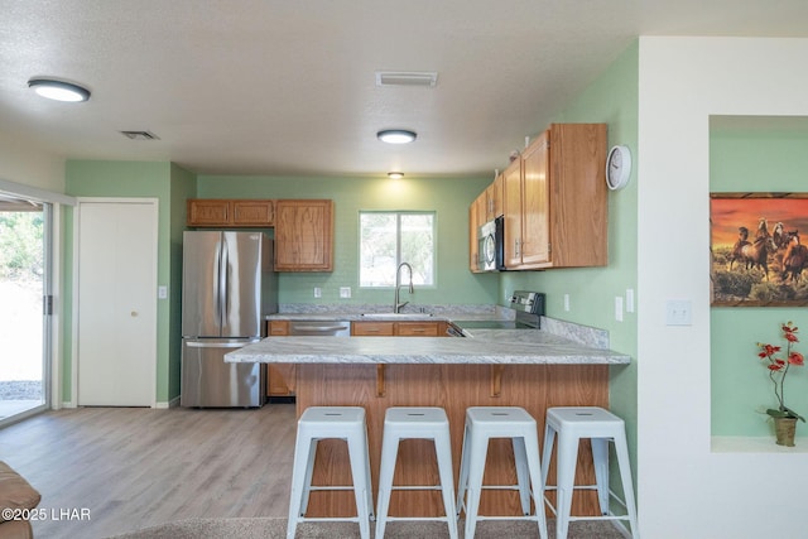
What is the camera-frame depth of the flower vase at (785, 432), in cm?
226.4
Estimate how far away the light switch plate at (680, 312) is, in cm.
220.5
